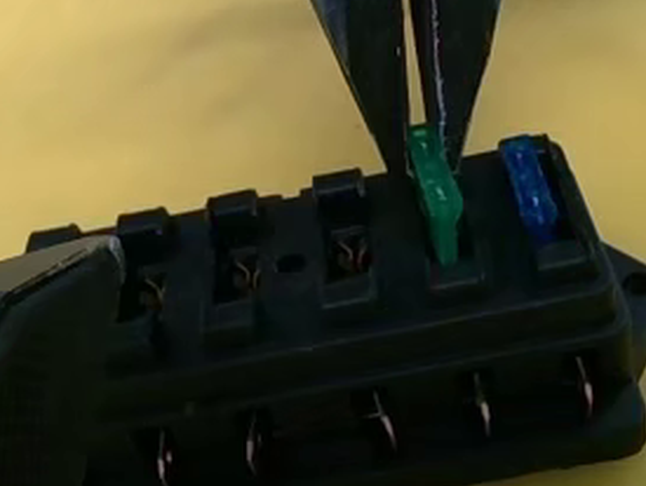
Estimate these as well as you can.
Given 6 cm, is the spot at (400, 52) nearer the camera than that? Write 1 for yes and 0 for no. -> 0
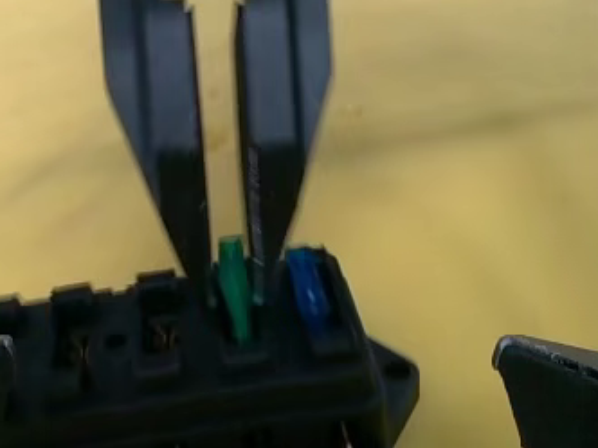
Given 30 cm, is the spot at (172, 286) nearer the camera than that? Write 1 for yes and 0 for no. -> 1
